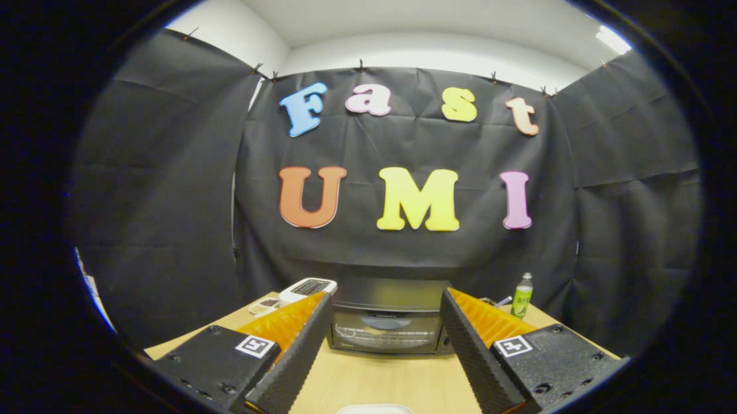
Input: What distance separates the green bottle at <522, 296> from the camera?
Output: Estimated at 0.507 m.
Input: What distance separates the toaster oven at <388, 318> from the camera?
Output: Estimated at 0.400 m.
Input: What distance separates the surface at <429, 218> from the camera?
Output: Estimated at 0.903 m.
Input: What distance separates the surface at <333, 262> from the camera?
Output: Estimated at 0.893 m.
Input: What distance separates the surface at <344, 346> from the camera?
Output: Estimated at 0.430 m.
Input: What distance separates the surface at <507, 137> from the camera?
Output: Estimated at 0.932 m.
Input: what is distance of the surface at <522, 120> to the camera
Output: I'd estimate 0.933 m.
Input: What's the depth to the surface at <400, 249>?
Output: Approximately 0.878 m.
